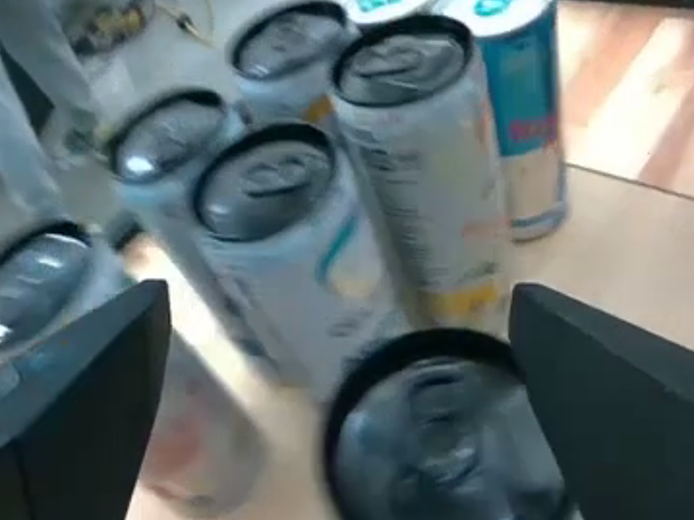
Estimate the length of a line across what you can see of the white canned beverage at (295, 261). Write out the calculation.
True size ≈ 5.3 cm
Edges: (232, 294), (370, 224)
Size in pixels = √((370 − 232)² + (294 − 224)²) = 155 px
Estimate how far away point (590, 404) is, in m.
0.08
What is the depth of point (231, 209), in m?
0.21
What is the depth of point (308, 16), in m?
0.28
